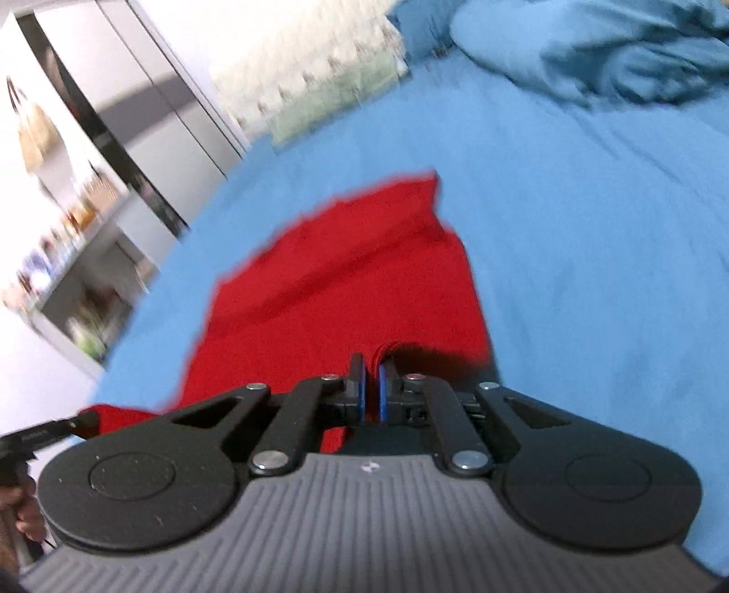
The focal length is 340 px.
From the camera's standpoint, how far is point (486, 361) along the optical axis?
0.25m

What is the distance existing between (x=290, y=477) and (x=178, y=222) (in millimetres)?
1685

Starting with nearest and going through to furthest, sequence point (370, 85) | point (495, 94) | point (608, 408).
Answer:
point (608, 408), point (495, 94), point (370, 85)

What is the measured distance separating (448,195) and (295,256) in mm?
248

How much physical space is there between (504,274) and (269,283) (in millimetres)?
342

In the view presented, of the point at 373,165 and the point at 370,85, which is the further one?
the point at 370,85

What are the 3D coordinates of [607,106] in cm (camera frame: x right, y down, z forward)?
(35.9, -28.1, 36.7)

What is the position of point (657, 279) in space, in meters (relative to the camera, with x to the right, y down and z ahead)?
(0.234, -0.010, 0.204)

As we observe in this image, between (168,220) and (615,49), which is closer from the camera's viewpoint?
(615,49)

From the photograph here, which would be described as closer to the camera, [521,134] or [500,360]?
[500,360]

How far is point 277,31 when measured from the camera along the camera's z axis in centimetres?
124.9

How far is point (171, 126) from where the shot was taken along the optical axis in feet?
4.70

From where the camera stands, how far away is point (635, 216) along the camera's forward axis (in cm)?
25.6

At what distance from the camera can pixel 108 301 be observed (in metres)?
1.26

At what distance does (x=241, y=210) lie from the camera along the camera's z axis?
0.93 m

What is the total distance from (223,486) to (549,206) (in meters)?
0.38

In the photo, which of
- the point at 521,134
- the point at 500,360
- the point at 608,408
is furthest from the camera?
the point at 521,134

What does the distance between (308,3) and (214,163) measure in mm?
994

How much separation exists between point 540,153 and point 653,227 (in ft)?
0.71

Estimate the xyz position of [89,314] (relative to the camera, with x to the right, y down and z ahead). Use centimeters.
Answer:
(-130.6, 10.4, 117.0)

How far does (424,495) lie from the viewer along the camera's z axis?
0.05 meters

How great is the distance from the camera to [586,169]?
0.34m

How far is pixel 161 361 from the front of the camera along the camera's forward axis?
0.52 m
